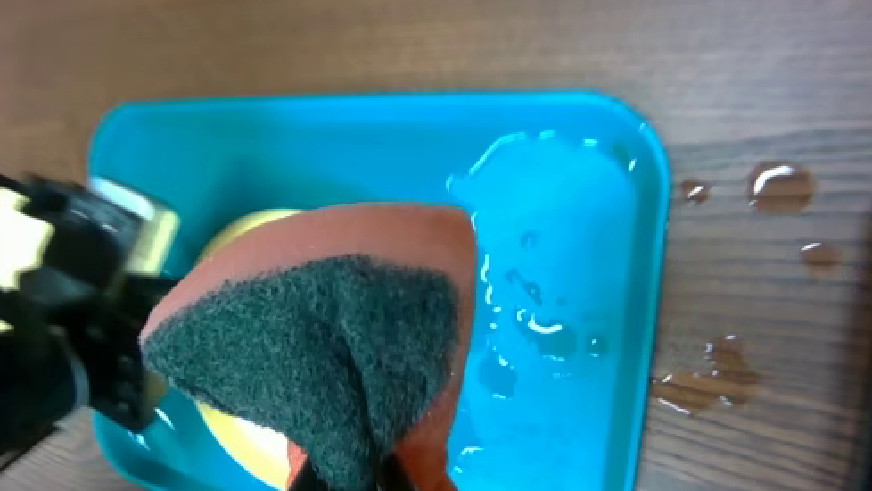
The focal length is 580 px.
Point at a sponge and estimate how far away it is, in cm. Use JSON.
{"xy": [311, 347], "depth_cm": 8.8}
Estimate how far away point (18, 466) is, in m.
0.588
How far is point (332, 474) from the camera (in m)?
0.082
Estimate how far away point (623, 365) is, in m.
0.294
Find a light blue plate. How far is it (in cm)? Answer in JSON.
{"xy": [544, 159], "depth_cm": 30.6}
